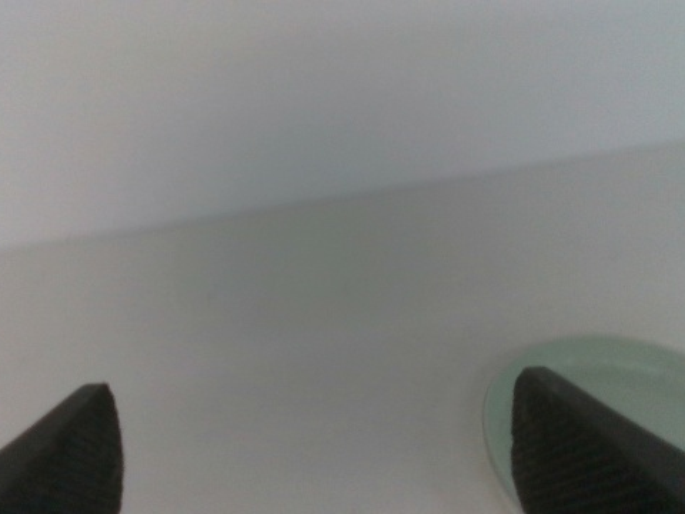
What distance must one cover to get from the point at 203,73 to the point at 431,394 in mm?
330

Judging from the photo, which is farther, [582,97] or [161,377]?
[582,97]

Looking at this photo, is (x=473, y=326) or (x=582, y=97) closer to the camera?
(x=473, y=326)

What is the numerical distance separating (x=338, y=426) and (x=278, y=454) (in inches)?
1.77

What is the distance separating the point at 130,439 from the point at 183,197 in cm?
26.3

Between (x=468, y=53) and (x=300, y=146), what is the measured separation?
0.607ft

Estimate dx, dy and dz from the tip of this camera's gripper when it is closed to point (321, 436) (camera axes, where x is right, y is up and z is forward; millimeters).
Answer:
(-10, -86, 304)

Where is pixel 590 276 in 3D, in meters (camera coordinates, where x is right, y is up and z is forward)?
(0.211, -0.016, 0.570)

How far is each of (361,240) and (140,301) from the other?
0.211m

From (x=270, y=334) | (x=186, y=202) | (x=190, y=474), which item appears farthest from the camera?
(x=186, y=202)

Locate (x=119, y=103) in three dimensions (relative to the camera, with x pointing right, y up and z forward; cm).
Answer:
(-19.1, 13.2, 54.5)

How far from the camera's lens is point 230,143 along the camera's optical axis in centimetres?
59.6

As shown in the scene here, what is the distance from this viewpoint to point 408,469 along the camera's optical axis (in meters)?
0.405

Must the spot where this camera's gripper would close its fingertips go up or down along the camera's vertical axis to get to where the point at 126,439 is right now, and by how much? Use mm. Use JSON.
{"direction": "down", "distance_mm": 88}

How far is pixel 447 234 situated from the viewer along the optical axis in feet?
2.045

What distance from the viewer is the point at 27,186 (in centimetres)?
55.6

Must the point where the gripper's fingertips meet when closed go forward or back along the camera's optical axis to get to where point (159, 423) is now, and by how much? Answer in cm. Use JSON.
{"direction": "forward", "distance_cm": 30.7}

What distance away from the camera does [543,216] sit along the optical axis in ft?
2.159

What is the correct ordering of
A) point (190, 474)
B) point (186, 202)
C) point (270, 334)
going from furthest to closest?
point (186, 202), point (270, 334), point (190, 474)

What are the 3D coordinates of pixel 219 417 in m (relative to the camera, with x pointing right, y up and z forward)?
(-0.083, -0.108, 0.432)

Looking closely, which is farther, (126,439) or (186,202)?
(186,202)

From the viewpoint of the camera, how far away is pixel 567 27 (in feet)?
2.161

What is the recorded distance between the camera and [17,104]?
0.521 m

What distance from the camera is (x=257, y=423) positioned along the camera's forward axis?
42.9 centimetres

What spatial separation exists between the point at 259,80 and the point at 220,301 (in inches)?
7.94

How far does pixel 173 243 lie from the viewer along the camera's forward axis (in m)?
0.604

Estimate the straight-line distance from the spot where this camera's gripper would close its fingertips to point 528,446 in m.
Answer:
0.036
